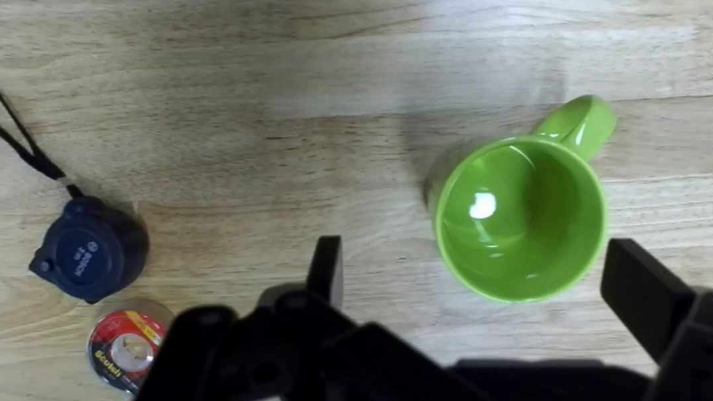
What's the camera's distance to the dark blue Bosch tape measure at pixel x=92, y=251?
Around 32.7 centimetres.
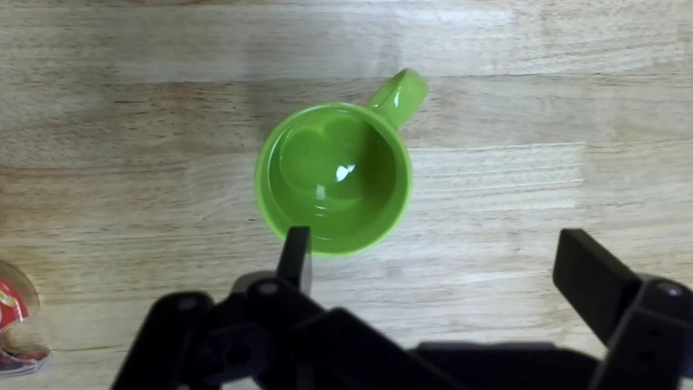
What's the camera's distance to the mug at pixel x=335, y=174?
Around 33.3 centimetres.
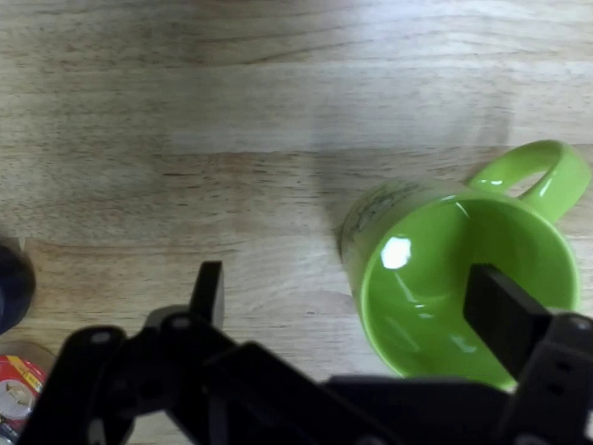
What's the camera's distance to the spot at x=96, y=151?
Around 27.1 centimetres.
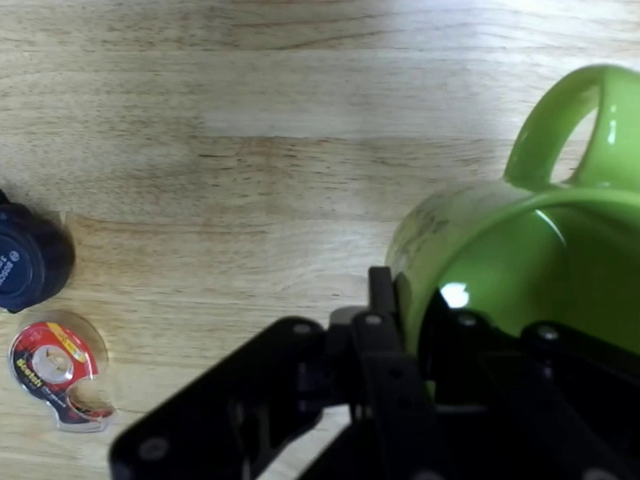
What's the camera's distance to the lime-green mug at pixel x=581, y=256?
Around 18.6 centimetres.
